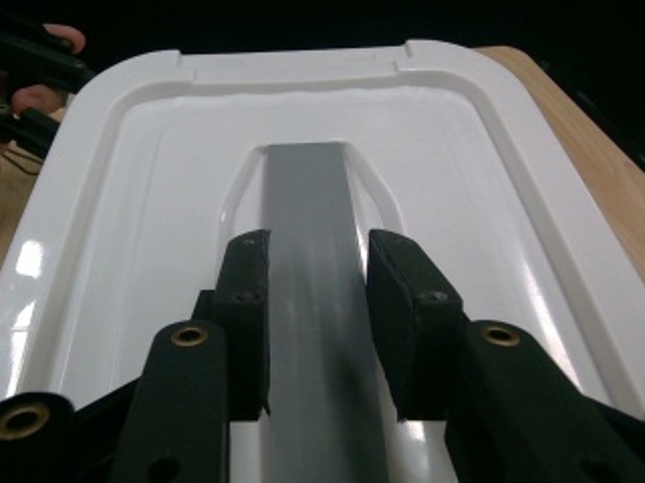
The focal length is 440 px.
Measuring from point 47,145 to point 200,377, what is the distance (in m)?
0.211

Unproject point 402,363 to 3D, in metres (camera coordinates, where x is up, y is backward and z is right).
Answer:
(-0.021, -0.077, 0.013)

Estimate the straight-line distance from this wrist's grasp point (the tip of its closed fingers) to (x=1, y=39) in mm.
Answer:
246

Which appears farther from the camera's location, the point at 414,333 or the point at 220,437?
the point at 414,333

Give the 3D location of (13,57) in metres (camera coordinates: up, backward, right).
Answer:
(0.107, -0.236, -0.178)

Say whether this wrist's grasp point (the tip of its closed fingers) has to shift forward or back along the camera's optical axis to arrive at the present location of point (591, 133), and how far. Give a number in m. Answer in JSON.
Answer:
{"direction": "forward", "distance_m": 0.335}

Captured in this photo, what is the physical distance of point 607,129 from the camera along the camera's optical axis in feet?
4.161

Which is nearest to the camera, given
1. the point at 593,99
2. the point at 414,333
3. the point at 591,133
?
the point at 414,333

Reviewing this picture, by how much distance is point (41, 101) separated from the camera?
253 millimetres

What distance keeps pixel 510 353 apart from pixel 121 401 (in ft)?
0.190

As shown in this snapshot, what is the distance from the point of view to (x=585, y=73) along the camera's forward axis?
1.285 meters

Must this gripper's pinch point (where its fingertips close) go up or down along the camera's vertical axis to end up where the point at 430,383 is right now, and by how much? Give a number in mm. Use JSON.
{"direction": "down", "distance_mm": 17}

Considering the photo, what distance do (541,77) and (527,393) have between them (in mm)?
529

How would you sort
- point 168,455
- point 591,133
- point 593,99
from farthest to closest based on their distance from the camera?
point 593,99, point 591,133, point 168,455

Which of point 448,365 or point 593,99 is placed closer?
point 448,365

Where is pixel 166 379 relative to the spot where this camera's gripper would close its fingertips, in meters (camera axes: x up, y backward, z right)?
(-0.012, 0.056, -0.019)

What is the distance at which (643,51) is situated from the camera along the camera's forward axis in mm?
1154

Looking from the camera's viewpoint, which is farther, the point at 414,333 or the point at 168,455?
the point at 414,333

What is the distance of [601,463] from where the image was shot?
0.049 metres

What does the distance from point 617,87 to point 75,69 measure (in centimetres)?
138.5

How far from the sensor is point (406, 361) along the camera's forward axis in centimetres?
7.5

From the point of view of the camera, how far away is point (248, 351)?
0.230 feet

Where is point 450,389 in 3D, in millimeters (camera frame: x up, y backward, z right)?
(-25, -76, 21)

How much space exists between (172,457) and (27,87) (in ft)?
0.940

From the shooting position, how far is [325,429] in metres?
0.079

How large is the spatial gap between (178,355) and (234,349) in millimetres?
12

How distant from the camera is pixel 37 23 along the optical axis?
9.85 inches
